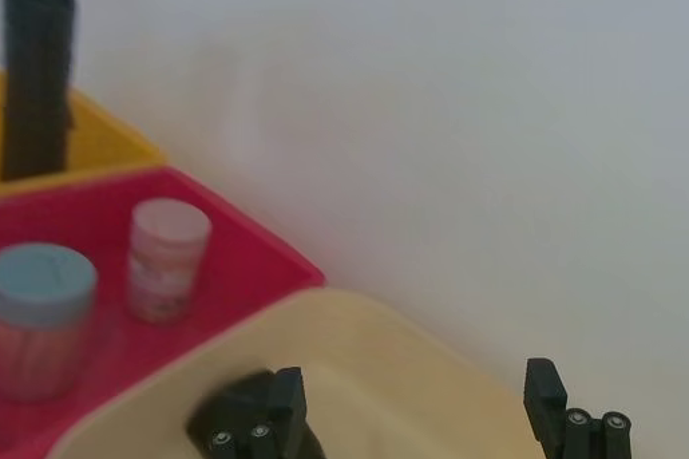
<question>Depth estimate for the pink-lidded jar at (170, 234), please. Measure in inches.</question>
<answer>13.5 in</answer>
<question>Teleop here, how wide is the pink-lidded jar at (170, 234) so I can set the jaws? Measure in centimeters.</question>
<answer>4.6 cm</answer>
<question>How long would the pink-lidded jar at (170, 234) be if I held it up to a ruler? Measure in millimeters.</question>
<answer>88 mm</answer>
